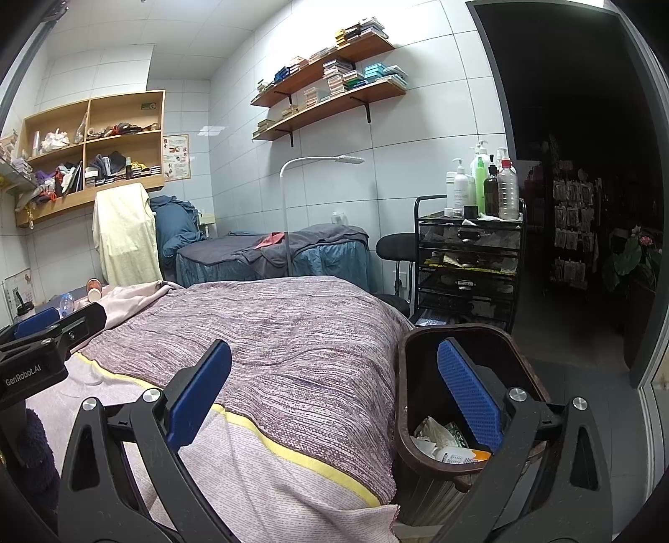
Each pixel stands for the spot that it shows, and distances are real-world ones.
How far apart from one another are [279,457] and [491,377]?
0.168m

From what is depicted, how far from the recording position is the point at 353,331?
14.32 inches

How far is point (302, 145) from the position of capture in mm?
1681

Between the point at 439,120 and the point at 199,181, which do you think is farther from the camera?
the point at 199,181

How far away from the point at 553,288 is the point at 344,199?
7.781 feet

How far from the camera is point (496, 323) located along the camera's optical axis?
27.24 inches

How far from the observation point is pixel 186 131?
8.143 feet

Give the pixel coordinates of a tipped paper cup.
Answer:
(94, 292)

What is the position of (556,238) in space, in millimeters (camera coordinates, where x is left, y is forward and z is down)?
(-2282, 1927, -332)

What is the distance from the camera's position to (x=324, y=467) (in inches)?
6.15

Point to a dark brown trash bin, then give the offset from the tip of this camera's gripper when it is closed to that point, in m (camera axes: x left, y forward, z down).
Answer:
(400, 384), offset (-0.086, 0.185, 0.117)

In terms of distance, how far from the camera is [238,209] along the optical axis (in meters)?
2.503

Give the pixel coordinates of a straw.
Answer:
(19, 297)

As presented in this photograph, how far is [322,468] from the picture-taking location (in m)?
0.155

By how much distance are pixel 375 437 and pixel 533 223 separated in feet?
10.079

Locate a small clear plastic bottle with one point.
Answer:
[66,304]

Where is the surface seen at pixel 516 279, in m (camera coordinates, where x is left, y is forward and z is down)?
(-0.527, 0.620, 0.027)

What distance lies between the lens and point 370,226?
1489 mm

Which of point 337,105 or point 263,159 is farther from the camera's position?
point 263,159

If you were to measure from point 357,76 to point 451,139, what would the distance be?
0.591 meters

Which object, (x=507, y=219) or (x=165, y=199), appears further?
(x=165, y=199)
